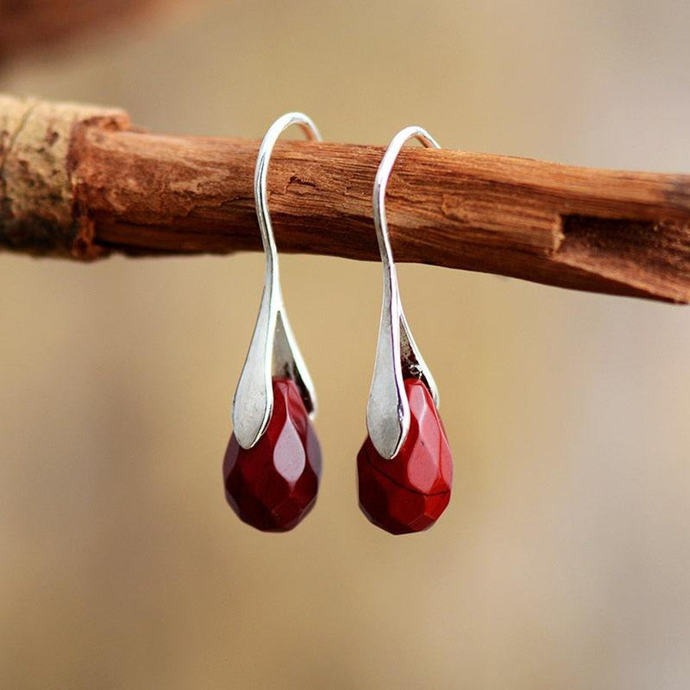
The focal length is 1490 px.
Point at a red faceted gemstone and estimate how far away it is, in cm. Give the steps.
Location: (409, 471)
Opposite edges: (391, 532), (428, 389)
Apparent size = sqrt((428 - 391)**2 + (532 - 389)**2) = 148 px
True size ~ 1.3 cm
Distance from the camera = focal length * true size / apparent size = 1490 * 1.3 / 148 = 13.1 cm
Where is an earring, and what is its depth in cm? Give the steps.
Location: (272, 392)
Opposite edges: (272, 530), (278, 119)
Apparent size = sqrt((278 - 272)**2 + (530 - 119)**2) = 411 px
True size ~ 3.7 cm
Distance from the camera = focal length * true size / apparent size = 1490 * 3.7 / 411 = 13.4 cm
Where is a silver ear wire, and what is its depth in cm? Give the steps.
Location: (269, 317)
Opposite edges: (251, 446), (283, 115)
Apparent size = sqrt((283 - 251)**2 + (446 - 115)**2) = 333 px
True size ~ 3.0 cm
Distance from the camera = focal length * true size / apparent size = 1490 * 3.0 / 333 = 13.4 cm
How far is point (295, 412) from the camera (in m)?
0.14
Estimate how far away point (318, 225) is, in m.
0.14
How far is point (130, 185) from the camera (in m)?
0.15
